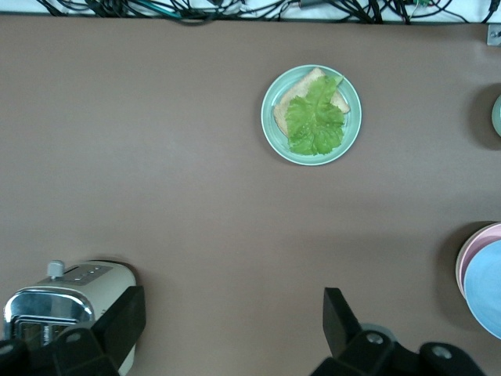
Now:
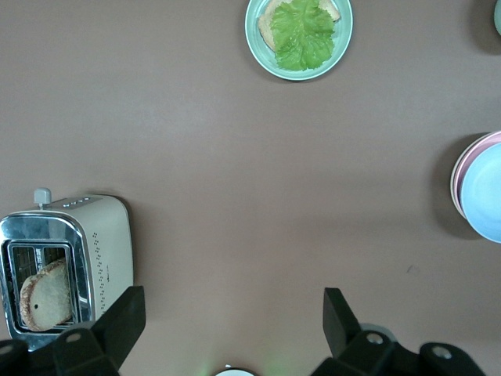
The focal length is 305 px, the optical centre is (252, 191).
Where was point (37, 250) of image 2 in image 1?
[46, 327]
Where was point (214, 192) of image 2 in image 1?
[222, 265]
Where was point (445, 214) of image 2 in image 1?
[450, 299]
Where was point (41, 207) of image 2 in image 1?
[54, 280]
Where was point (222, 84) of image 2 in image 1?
[236, 163]
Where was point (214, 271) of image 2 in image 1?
[217, 344]
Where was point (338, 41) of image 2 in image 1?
[348, 130]
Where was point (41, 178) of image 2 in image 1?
[53, 241]
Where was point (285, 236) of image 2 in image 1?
[290, 312]
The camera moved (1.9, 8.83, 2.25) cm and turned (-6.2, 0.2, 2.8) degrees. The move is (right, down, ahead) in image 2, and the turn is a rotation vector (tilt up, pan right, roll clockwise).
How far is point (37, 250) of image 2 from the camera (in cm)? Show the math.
Match in image 1: (46, 327)
Lens distortion: small
Without the rotation = (46, 327) rotated by (6.2, -0.2, -2.8) degrees = (59, 299)
Disparity in y = 299 - 250 = 49 px
Pixels from centre = 299 - 191 = 108 px
Depth = (focal length × move down - pixels from centre × move ahead) / disparity = (305 × 8.83 - 108 × 2.25) / 49 = (2693.15 - 243) / 49 = 2450.15 / 49 = 50.0 cm
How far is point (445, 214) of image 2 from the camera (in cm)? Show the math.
Match in image 1: (450, 299)
Lens distortion: small
Without the rotation = (450, 299) rotated by (6.2, -0.2, -2.8) degrees = (447, 254)
Disparity in y = 254 - 214 = 40 px
Pixels from centre = 254 - 191 = 63 px
Depth = (focal length × move down - pixels from centre × move ahead) / disparity = (305 × 8.83 - 63 × 2.25) / 40 = (2693.15 - 141.75) / 40 = 2551.4 / 40 = 63.8 cm
